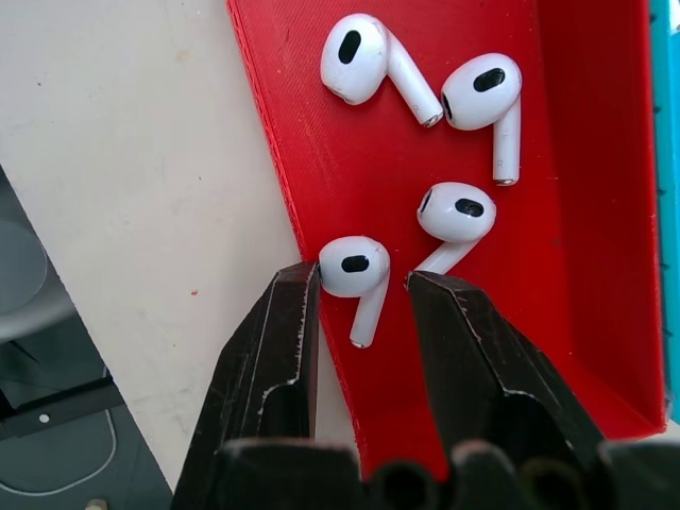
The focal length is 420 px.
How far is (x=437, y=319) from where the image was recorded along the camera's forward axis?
8.2 cm

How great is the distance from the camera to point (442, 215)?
0.100m

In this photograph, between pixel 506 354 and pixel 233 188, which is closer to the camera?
pixel 506 354

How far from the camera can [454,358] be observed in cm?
7.3

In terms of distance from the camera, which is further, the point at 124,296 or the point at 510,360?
the point at 124,296

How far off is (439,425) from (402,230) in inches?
1.95

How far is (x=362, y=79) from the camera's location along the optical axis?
0.091 m

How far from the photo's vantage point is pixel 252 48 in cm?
9.6

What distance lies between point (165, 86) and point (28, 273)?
0.194 meters

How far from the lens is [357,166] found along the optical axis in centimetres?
10.5

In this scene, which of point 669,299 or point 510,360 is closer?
point 510,360

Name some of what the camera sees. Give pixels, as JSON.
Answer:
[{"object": "red tray", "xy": [573, 203]}]

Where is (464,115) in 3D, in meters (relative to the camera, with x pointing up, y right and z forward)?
(0.032, 0.031, 0.097)

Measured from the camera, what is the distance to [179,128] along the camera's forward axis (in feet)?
0.336

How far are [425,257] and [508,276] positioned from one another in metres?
0.024

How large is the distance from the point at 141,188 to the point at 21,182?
0.095ft

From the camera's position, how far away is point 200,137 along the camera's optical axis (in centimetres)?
10.3

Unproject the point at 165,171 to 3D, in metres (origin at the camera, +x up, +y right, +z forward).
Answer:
(0.021, -0.042, 0.105)
